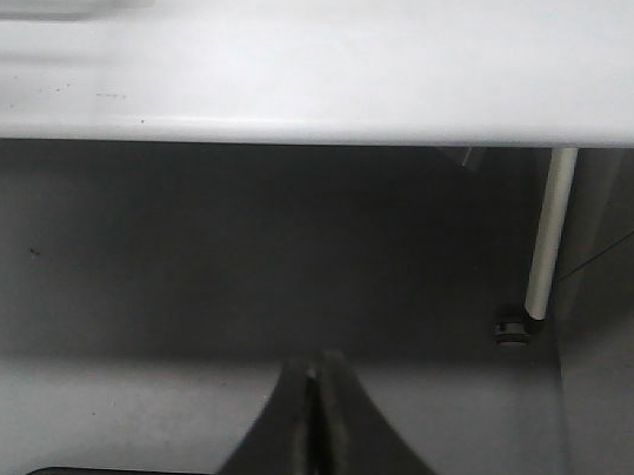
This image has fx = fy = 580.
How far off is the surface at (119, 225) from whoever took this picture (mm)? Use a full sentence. From the lens, the surface at (119, 225) is about 1137 mm away.
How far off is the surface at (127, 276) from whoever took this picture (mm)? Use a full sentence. From the lens, the surface at (127, 276) is about 1105 mm away.
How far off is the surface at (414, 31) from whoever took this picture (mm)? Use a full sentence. From the lens, the surface at (414, 31) is about 427 mm away.
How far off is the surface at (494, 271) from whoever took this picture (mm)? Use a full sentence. From the lens, the surface at (494, 271) is about 1105 mm away.
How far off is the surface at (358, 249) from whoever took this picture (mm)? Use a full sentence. From the lens, the surface at (358, 249) is about 1121 mm away.
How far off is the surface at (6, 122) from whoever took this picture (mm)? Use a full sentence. From the lens, the surface at (6, 122) is about 397 mm away.
